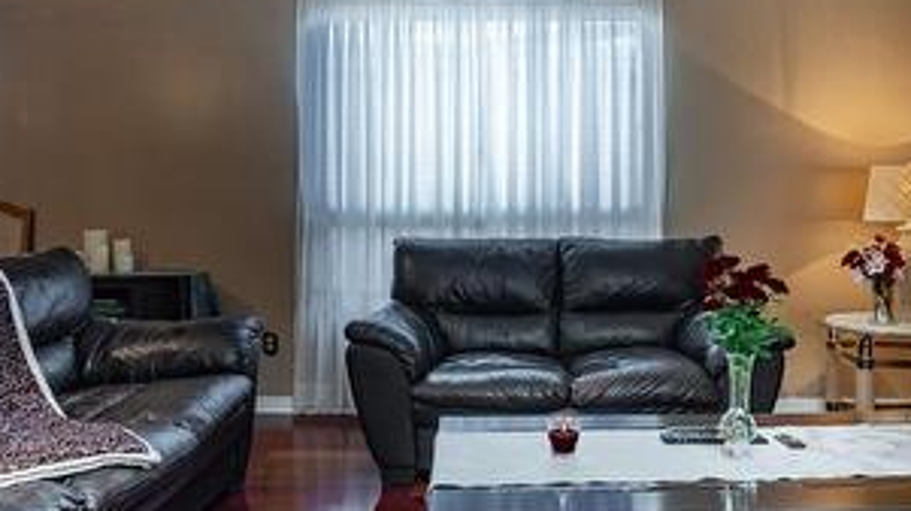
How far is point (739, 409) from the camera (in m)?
2.176
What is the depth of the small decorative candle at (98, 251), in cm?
441.6
